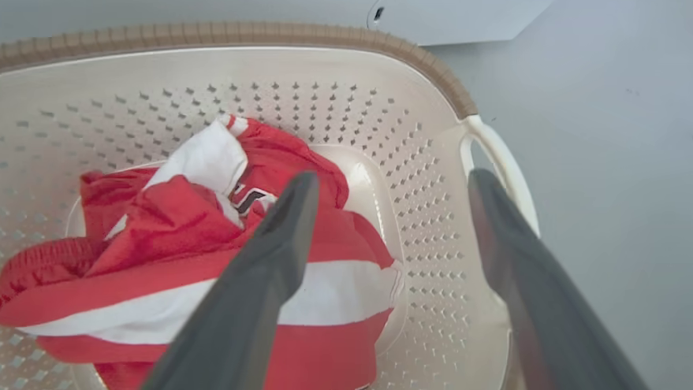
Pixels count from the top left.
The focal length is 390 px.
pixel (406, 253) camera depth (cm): 33.5
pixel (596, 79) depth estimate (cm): 40.0
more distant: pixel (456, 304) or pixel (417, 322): pixel (417, 322)
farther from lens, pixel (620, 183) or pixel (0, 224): pixel (620, 183)
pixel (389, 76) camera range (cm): 24.5
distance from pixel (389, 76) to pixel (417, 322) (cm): 19.2
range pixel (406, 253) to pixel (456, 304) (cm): 7.8
